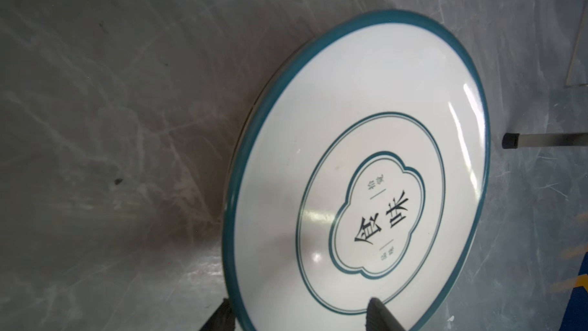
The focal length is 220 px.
Q: gripper to the top plate at [360, 167] move?? left right up down fwd back
A: 3.1cm left, 4.3cm down and 4.9cm forward B: 3.1cm left, 4.3cm up and 4.9cm forward C: 3.1cm right, 4.3cm down and 4.9cm forward D: 3.1cm right, 4.3cm up and 4.9cm forward
A: D: 3.1cm right, 4.3cm up and 4.9cm forward
